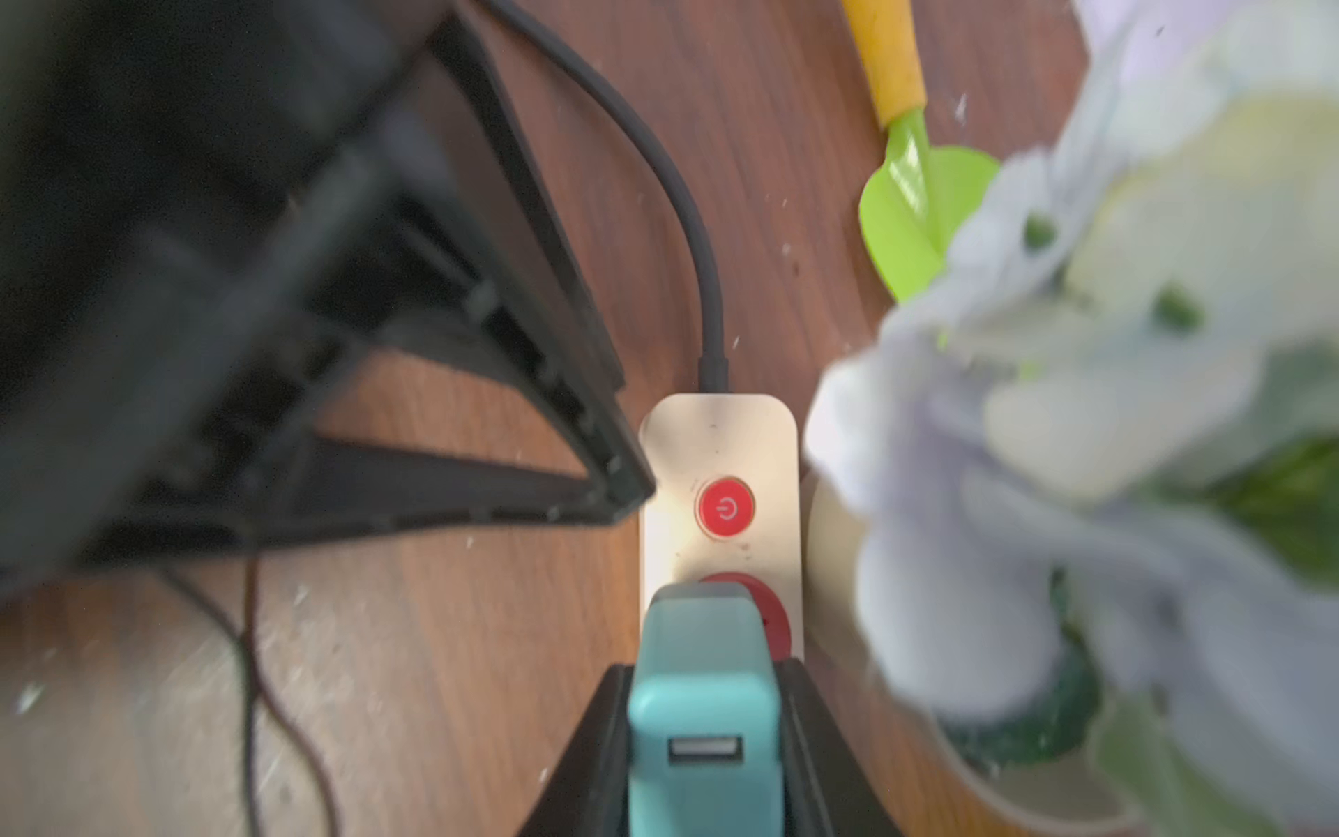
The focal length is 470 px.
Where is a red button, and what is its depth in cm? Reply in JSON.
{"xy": [727, 498], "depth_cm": 12.8}
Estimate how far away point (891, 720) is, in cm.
17.2
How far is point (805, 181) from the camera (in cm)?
18.4
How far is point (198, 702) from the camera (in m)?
0.14
